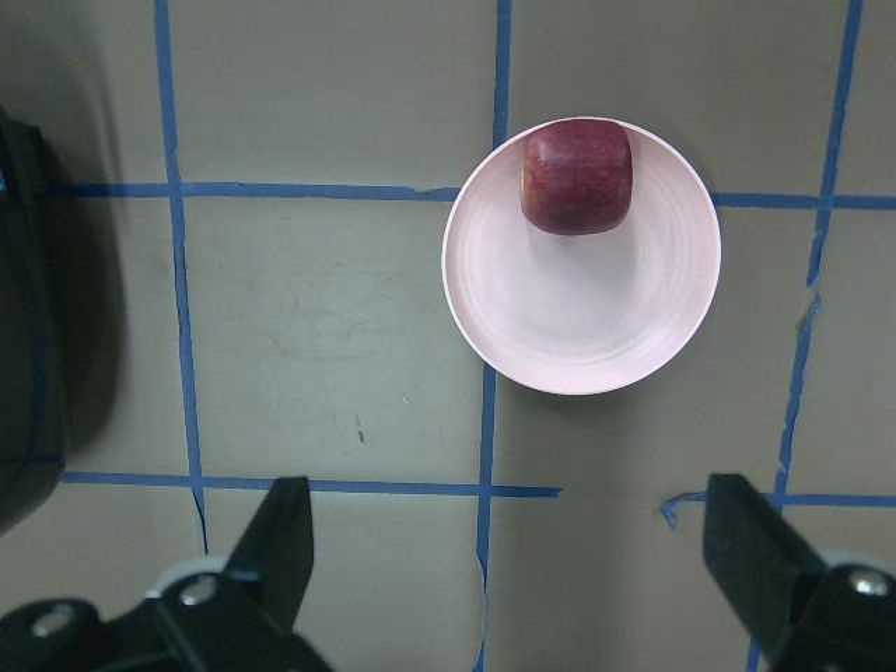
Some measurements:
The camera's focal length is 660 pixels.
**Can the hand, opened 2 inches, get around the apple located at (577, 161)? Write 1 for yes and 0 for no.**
0

